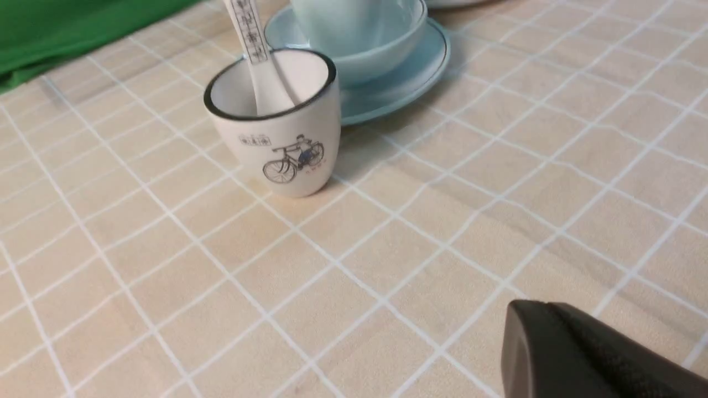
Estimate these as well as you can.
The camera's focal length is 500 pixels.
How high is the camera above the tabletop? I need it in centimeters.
21.5 centimeters
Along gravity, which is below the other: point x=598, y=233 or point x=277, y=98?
Point x=598, y=233
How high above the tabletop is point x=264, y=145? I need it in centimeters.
5.8 centimeters
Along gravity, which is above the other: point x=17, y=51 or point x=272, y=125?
Point x=272, y=125
